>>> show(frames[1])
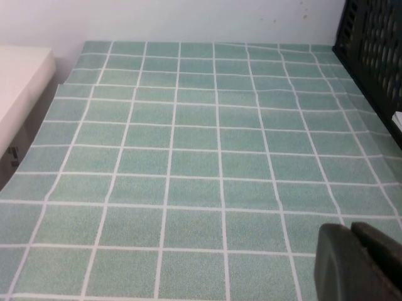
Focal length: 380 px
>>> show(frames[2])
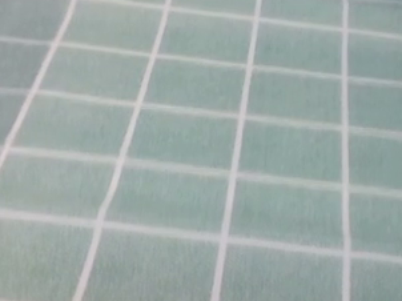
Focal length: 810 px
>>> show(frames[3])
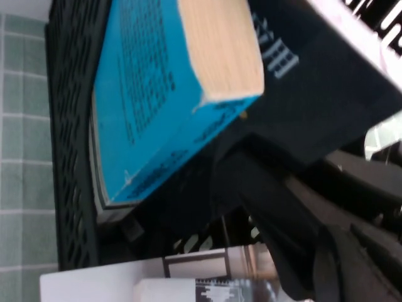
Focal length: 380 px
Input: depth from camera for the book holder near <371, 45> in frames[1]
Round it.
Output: 50 centimeters.
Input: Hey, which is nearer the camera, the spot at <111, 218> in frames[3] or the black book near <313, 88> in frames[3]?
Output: The black book near <313, 88> in frames[3].
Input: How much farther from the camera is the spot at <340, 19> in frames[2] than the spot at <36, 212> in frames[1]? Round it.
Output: 15 centimeters.
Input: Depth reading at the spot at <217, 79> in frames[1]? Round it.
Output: 53 centimeters.
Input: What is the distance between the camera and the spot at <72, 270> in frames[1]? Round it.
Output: 28 centimeters.
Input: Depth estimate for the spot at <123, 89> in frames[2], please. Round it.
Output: 41 centimeters.
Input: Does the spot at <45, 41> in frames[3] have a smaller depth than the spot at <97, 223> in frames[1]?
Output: No.
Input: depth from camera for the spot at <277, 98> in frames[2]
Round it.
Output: 41 centimeters.
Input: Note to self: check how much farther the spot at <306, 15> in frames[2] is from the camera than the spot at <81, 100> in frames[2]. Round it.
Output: 7 centimeters.
